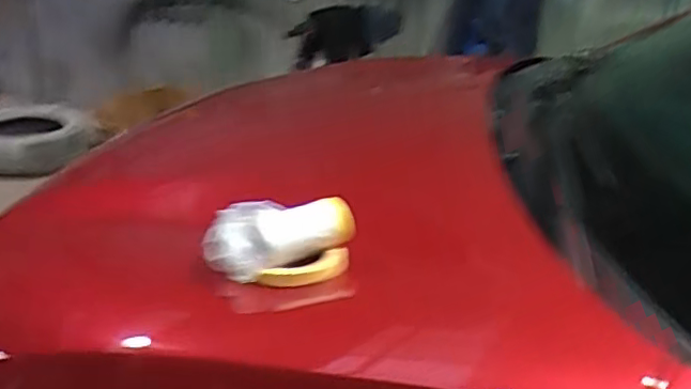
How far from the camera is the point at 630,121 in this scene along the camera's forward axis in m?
1.297

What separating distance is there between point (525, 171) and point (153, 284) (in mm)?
662

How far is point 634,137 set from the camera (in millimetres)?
1308

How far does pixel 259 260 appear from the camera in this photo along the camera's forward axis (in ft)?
2.212

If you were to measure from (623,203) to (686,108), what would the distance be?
9.00 inches

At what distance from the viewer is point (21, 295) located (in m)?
1.103

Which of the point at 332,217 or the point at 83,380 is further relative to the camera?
the point at 332,217

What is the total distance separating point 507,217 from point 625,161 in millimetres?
387

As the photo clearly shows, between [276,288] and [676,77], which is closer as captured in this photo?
[276,288]

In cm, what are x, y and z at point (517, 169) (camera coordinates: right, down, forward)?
(30.2, -4.4, 110.0)

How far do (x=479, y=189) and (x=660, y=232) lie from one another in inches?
22.13

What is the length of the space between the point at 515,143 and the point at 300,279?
59.8cm

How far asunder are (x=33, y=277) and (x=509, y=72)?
3.950 feet

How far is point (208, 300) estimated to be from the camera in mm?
713

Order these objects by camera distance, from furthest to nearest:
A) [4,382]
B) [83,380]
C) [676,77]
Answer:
[676,77]
[4,382]
[83,380]

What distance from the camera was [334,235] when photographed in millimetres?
697

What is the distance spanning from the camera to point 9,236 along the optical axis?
1.123 meters

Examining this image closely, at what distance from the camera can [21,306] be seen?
110.1 cm

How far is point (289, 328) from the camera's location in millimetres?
695

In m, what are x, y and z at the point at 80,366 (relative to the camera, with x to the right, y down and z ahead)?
(-0.259, 0.168, 0.614)

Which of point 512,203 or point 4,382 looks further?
point 512,203

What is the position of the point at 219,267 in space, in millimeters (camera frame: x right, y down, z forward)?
(-138, 81, 688)

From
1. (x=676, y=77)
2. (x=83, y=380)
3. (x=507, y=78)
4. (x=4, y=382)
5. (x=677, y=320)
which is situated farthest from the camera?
(x=507, y=78)
